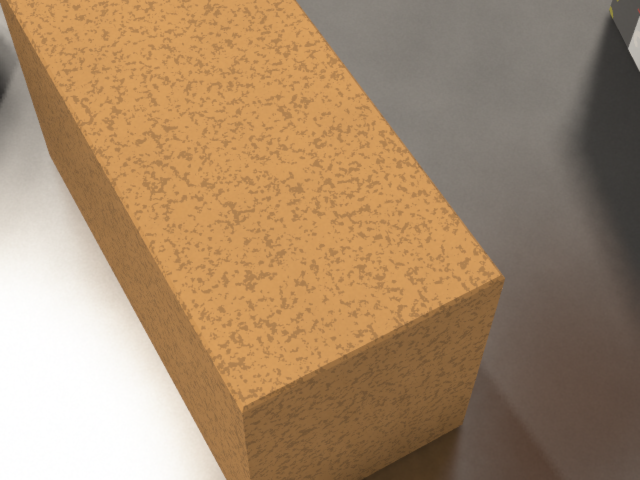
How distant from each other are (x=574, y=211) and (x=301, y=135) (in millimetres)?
124

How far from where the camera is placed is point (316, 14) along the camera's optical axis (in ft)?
1.314

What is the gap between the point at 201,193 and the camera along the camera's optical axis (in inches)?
10.19

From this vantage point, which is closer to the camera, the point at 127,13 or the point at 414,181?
the point at 414,181

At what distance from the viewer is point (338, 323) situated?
0.241 m

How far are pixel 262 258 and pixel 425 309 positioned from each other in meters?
0.038

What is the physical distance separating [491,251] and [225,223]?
4.73 inches

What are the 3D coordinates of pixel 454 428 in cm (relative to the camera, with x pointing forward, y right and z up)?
(31.7, 3.8, -5.3)

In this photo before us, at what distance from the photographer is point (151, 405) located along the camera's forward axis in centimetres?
32.1

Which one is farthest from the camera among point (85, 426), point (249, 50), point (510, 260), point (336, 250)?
point (510, 260)

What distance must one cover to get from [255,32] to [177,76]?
0.024 meters

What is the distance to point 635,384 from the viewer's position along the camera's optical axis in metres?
0.325

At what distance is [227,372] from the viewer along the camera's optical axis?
23.5 centimetres

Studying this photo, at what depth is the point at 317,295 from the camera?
0.245 meters

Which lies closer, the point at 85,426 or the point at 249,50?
the point at 249,50

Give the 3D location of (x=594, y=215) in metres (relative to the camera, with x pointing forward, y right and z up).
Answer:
(0.356, 0.086, 0.008)

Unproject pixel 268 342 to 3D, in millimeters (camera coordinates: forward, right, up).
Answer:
(239, -11, -22)

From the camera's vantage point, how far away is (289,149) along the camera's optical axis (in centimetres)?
26.6

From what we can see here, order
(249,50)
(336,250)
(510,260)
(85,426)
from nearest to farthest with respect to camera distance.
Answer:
(336,250)
(249,50)
(85,426)
(510,260)

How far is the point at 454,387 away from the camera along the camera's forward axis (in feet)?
0.947

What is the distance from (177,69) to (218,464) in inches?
4.25

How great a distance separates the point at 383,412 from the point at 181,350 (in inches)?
2.02
